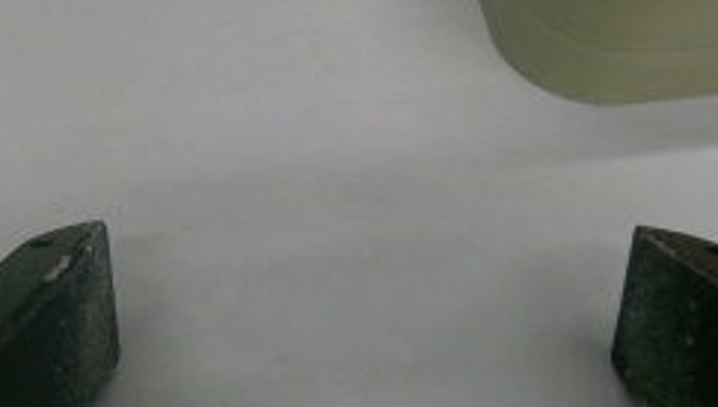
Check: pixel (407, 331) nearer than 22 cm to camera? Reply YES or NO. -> YES
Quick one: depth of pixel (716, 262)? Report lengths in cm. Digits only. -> 7.9
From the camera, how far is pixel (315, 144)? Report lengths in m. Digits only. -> 0.121
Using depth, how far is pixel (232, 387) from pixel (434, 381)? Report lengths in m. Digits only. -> 0.031
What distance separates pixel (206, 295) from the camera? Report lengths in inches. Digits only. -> 4.1
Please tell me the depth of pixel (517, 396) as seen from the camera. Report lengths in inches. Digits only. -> 3.9
